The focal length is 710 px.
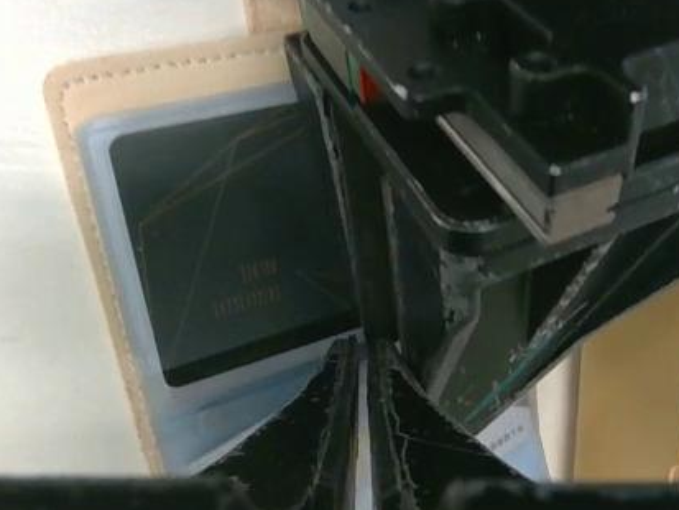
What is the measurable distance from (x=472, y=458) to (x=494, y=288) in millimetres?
37

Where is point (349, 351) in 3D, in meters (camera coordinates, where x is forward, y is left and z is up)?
(0.134, -0.002, -0.018)

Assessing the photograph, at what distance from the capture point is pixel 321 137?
0.15 meters

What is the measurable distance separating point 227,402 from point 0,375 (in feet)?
0.15

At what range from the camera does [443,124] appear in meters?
0.09

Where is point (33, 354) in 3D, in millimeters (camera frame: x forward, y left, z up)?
(144, 61, -20)

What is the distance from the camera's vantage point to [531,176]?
0.240 feet

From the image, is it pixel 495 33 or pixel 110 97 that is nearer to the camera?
pixel 495 33

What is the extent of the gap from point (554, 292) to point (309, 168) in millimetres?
59

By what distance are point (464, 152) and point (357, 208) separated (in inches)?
1.88

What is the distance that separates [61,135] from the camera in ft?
0.45

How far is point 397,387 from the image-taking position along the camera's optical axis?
0.360 ft

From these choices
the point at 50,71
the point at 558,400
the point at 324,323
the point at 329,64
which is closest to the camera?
the point at 329,64

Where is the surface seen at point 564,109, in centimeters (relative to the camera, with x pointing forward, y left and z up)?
(7.4, -2.4, 1.5)

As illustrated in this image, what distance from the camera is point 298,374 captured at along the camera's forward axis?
6.29 inches

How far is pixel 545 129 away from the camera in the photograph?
74mm

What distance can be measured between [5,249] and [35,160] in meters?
0.02

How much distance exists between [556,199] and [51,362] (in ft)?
0.37

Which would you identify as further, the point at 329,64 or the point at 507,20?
the point at 329,64

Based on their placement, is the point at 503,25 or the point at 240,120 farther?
the point at 240,120

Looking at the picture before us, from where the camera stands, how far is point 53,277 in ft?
0.47

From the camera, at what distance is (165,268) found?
14.3 cm

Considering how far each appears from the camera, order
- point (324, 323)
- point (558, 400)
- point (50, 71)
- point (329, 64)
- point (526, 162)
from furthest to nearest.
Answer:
point (558, 400) → point (324, 323) → point (50, 71) → point (329, 64) → point (526, 162)
